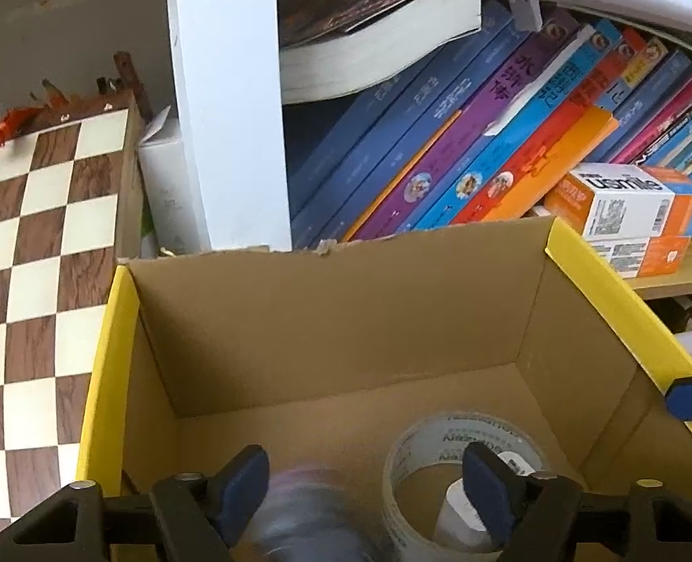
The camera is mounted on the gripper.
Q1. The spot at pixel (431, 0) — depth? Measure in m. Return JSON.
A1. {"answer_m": 0.220}

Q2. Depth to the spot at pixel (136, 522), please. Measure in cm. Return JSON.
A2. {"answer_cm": 8.5}

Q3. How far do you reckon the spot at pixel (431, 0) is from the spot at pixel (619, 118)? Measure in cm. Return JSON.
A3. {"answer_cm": 20.7}

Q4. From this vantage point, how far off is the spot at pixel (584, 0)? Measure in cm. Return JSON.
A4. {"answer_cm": 19.9}

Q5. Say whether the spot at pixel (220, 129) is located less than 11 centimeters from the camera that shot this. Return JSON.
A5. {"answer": false}

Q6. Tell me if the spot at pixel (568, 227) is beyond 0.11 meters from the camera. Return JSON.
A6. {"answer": true}

